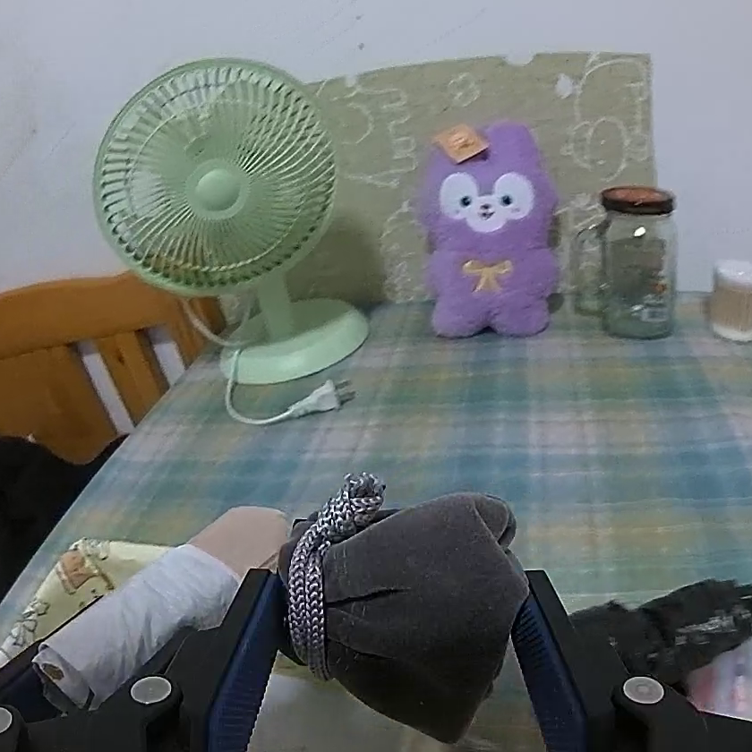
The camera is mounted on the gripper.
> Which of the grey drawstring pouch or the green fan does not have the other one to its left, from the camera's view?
the green fan
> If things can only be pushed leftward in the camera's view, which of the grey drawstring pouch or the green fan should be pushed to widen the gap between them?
the green fan
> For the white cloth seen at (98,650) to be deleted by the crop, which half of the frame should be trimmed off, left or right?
left
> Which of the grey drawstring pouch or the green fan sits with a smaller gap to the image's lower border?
the grey drawstring pouch
